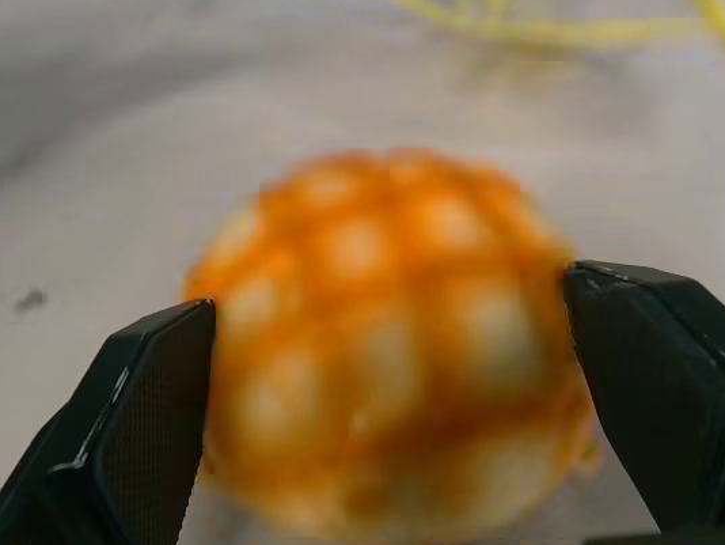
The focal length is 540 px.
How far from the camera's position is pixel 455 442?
8.0 cm

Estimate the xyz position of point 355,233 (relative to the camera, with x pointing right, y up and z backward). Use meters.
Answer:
(-0.001, 0.007, -0.092)

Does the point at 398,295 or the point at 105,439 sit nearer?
the point at 105,439

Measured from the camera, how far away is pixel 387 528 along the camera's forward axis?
82 mm

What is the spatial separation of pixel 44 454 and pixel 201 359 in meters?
0.032

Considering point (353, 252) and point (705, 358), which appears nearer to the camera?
point (705, 358)

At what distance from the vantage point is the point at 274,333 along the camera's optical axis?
0.287 feet

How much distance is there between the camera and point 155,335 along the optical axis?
3.05 inches

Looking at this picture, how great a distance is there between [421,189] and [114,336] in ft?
0.188

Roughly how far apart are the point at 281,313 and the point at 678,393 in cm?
5.7

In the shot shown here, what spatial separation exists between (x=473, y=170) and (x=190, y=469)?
0.076m

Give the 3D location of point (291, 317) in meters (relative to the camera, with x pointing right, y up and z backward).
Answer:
(-0.012, -0.007, -0.087)

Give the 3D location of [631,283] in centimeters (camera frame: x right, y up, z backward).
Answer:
(3.9, -0.1, -7.8)

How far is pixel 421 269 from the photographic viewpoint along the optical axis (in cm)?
8.7

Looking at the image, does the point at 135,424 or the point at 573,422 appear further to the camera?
the point at 573,422

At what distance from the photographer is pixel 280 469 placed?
8.3cm

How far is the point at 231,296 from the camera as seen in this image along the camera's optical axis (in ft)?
0.315

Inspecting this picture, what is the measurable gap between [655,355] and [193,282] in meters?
0.081

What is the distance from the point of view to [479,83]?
0.211 metres

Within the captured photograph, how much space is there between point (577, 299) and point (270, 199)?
5.9 centimetres

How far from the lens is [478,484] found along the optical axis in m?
0.083
